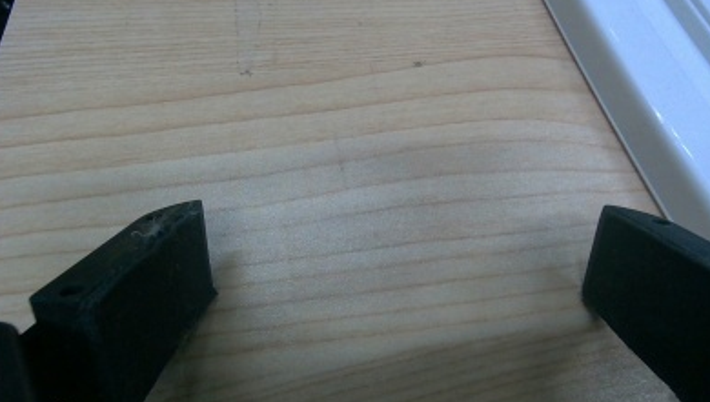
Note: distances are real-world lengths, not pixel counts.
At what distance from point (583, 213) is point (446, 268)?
4.1 centimetres

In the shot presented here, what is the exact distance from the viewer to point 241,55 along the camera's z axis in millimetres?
130

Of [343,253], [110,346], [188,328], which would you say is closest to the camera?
[110,346]

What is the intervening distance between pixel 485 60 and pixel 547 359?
0.091 m

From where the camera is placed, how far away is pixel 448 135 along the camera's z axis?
0.116 meters

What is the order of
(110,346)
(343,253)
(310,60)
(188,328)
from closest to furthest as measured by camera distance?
(110,346), (188,328), (343,253), (310,60)

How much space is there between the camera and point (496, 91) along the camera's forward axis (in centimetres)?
12.3

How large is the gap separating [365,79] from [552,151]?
0.060 m

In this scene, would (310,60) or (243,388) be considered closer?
(243,388)

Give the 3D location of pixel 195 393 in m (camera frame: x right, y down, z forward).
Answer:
(-0.035, 0.043, 0.087)

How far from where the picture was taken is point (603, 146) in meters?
0.114

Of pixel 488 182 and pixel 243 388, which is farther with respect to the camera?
pixel 488 182

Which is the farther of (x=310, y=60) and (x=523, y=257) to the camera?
(x=310, y=60)

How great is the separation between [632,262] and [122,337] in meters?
0.090

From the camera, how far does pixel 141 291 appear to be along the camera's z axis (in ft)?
0.214

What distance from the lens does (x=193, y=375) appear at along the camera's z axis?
0.291 ft

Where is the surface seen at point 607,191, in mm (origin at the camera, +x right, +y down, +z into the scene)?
(69, -2, 107)

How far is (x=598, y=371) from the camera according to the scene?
8.8cm

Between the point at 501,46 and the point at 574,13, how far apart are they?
0.028 m

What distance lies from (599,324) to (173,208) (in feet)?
0.327

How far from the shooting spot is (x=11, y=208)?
10.7 cm

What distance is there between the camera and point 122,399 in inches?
2.45

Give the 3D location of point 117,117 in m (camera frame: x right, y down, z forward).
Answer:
(-0.072, -0.025, 0.120)
